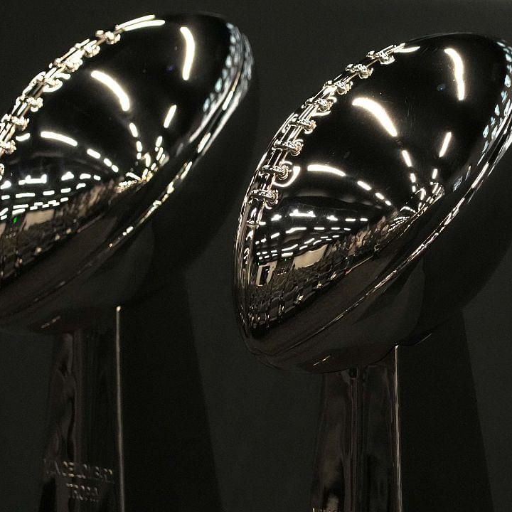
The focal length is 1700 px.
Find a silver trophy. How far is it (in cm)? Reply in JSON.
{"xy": [112, 248], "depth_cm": 115.9}
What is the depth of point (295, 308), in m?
1.05
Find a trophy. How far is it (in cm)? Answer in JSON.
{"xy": [387, 259], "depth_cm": 104.4}
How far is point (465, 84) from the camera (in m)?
1.09
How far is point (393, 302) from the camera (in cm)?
105.9
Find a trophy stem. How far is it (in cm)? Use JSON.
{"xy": [84, 422], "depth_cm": 122.9}
